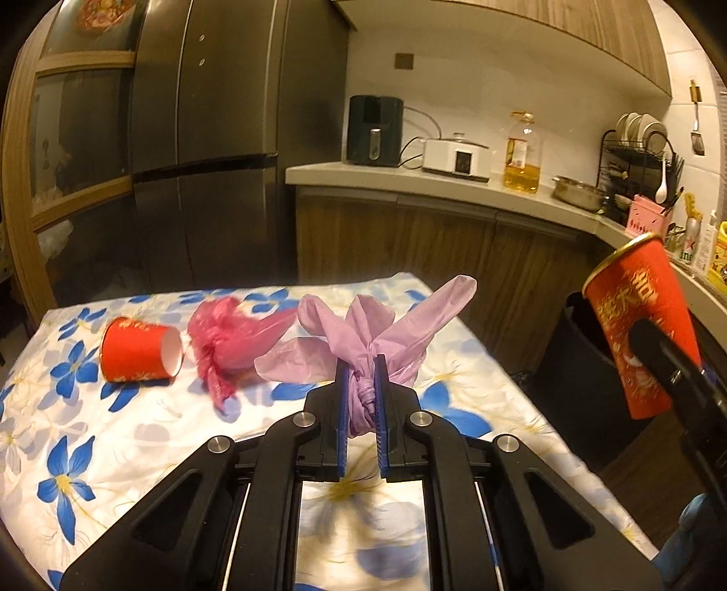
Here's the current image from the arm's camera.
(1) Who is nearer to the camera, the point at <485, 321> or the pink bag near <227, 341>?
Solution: The pink bag near <227, 341>.
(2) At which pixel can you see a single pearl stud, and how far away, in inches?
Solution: Not in view.
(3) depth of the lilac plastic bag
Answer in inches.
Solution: 6.0 in.
